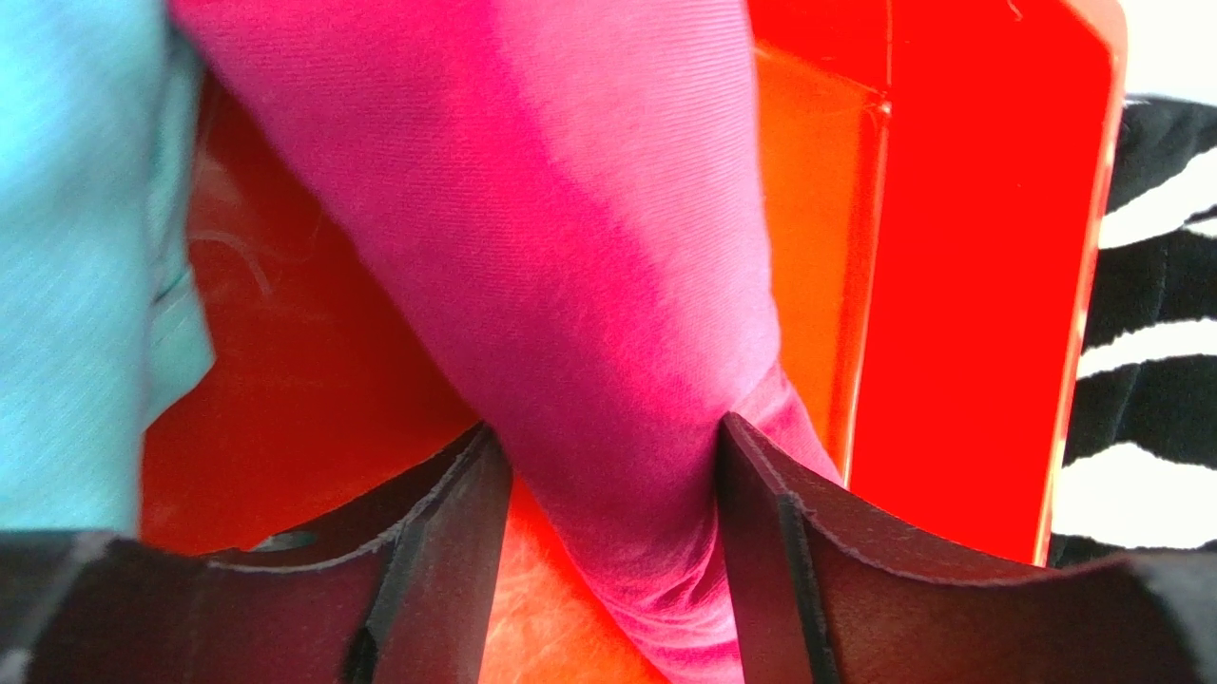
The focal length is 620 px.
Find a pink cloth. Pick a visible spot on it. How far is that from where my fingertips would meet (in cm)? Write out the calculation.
Where the fingertips would meet: at (614, 426), depth ≈ 14.9 cm
Pink cloth: at (517, 134), depth ≈ 10.1 cm
Ahead = object depth - fingertip depth = 10.1 - 14.9 = -4.8 cm
Right of the fingertips ≈ -1.5 cm
Down from the fingertips ≈ -5.4 cm
Straight-line distance = √(ahead² + right² + down²) = √((-4.8)² + (-1.5)² + (-5.4)²) = 7.4 cm
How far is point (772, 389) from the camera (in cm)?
14.9
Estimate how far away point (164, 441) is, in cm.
11.3
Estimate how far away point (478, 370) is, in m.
0.12
